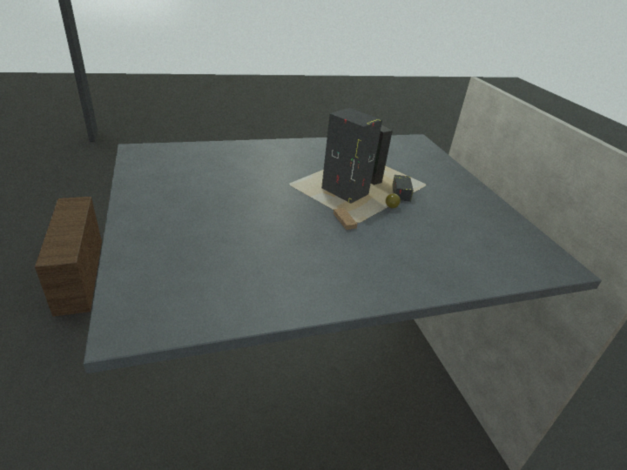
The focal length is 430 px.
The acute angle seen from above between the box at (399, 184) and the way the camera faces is 1°.
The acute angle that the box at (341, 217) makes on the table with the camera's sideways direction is 68°.
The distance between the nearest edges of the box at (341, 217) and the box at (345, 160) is 5.1 centimetres.
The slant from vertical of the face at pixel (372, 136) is 0°.
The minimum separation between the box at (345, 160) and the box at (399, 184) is 7.1 centimetres.
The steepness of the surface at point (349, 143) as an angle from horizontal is 90°.
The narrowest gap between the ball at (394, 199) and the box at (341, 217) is 12.0 centimetres.
